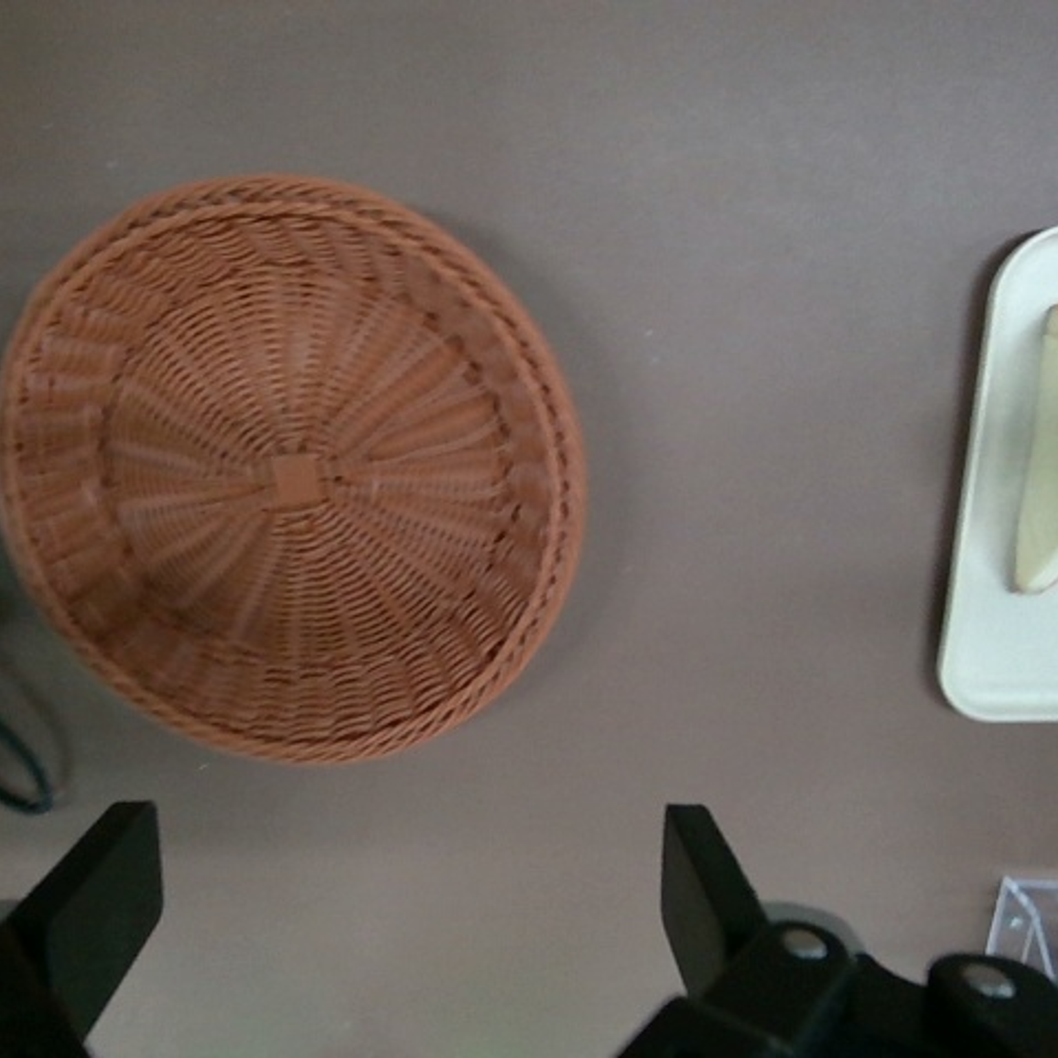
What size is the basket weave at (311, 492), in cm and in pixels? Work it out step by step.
Real span ≈ 28.9 cm
Opposite edges: (89, 238), (491, 697)
Span in the image = sqrt((491 - 89)^2 + (697 - 238)^2) = 610 px
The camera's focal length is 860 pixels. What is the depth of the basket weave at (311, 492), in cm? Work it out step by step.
Depth = focal length * real span / span in the image = 860 * 28.9 / 610 = 40.7 cm
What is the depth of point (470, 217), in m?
0.43
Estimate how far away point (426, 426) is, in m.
0.44
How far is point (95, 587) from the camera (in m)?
0.46
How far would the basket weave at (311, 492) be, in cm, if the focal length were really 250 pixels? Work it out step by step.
Depth = focal length * real span / span in the image = 250 * 28.9 / 610 = 11.8 cm
